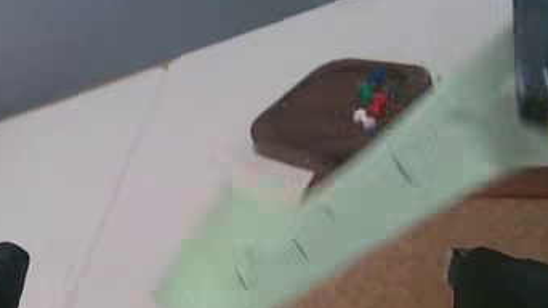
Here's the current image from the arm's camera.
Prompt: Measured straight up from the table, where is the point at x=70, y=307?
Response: 0.0 centimetres

